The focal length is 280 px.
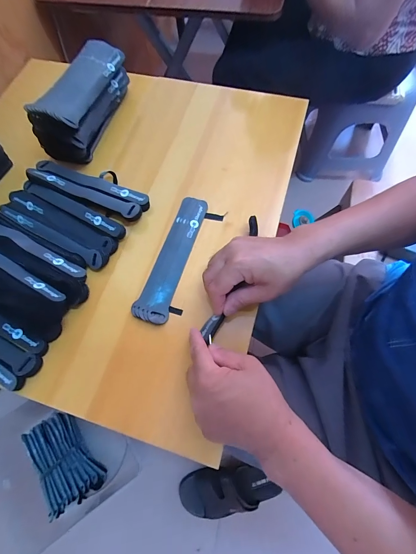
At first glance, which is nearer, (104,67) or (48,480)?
(104,67)

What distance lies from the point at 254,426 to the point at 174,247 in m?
0.259

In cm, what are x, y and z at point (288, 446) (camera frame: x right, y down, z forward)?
(7.1, 14.9, 24.5)

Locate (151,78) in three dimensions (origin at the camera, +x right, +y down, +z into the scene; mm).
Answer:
(-110, -386, 542)

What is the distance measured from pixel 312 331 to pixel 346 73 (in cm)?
68.4

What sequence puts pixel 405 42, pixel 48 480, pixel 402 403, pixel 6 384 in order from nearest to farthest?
pixel 402 403
pixel 6 384
pixel 405 42
pixel 48 480

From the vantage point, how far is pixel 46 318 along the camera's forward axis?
333 millimetres

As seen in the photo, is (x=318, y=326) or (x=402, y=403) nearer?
(x=402, y=403)

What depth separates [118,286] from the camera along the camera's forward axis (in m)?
0.397

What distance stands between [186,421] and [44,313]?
0.212 m

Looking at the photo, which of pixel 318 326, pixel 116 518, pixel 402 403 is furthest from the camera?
pixel 116 518

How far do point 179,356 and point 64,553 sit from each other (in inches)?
38.08

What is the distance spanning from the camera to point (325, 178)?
1028mm

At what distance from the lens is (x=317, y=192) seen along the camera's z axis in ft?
3.433

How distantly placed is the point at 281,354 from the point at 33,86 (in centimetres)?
76.3

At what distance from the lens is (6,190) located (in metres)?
0.461

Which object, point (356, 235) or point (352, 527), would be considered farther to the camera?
point (356, 235)

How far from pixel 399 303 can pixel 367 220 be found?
10.2 centimetres

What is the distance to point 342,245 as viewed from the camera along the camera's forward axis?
1.066 ft

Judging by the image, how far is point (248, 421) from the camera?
0.256 metres

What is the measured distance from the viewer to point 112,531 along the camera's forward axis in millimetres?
918

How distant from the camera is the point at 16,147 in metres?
0.636

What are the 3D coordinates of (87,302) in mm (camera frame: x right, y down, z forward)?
(-167, 36, 385)
